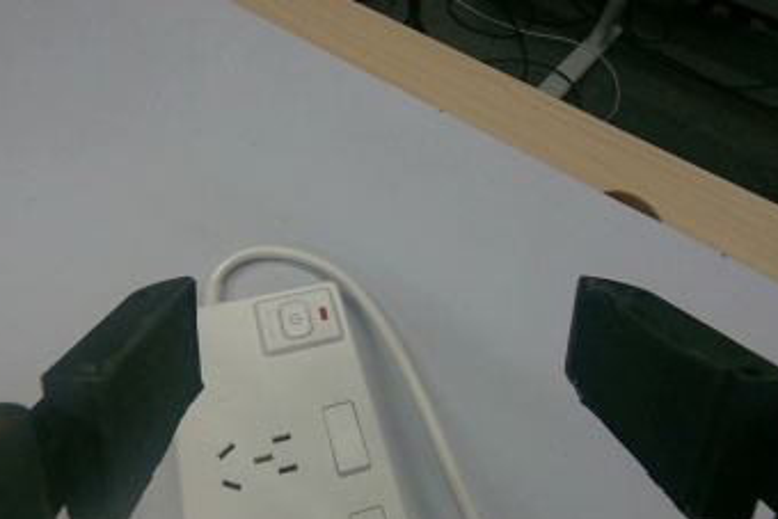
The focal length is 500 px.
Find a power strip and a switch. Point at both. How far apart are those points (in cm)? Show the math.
Power strip: at (282, 456), depth ≈ 20.4 cm
Switch: at (351, 451), depth ≈ 20.4 cm
Offset across the image ≈ 2.8 cm
Depth offset = 20.4 - 20.4 = 0.0 cm
Distance = sqrt(offset across the image^2 + depth offset^2) = sqrt(2.8^2 + 0.0^2) = 2.8 cm
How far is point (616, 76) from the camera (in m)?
1.32
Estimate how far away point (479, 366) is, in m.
0.26
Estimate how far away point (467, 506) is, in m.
0.20
